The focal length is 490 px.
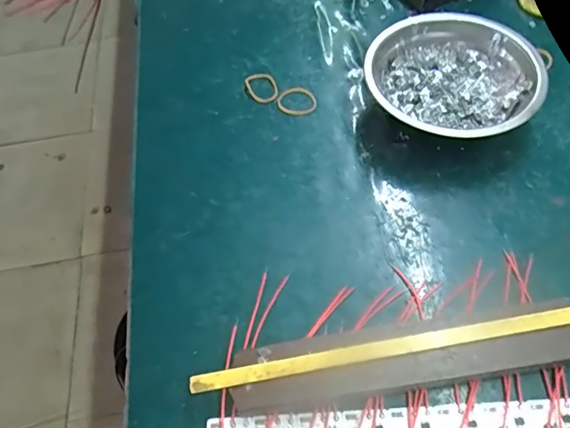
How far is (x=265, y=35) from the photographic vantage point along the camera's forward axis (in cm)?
43.4

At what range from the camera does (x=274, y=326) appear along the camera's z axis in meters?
0.30

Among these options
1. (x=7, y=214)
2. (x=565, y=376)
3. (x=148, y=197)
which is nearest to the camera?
(x=565, y=376)

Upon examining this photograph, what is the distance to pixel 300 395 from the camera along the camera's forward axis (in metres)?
0.27

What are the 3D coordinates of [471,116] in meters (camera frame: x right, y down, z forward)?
(0.141, -0.074, 0.366)

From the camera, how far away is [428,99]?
1.247 feet

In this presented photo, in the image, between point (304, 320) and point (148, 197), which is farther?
point (148, 197)

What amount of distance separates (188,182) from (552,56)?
0.32 m

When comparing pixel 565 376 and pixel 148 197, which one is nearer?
pixel 565 376

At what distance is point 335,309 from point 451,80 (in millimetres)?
214

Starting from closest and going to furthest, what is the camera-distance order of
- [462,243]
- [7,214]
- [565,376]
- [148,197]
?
[565,376]
[462,243]
[148,197]
[7,214]

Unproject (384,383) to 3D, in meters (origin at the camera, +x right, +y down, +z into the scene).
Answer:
(0.055, 0.093, 0.269)

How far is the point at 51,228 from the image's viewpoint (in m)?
1.28

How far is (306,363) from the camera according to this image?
275 millimetres

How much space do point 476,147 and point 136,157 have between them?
260 millimetres

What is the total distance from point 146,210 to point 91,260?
0.89 metres

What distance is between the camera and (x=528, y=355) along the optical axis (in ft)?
0.89

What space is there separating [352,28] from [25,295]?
1.07 metres

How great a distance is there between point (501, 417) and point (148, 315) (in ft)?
0.71

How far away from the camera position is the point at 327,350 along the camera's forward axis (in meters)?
0.28

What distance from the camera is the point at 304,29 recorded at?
437mm

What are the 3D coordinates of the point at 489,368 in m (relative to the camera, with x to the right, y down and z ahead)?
(0.112, 0.085, 0.269)
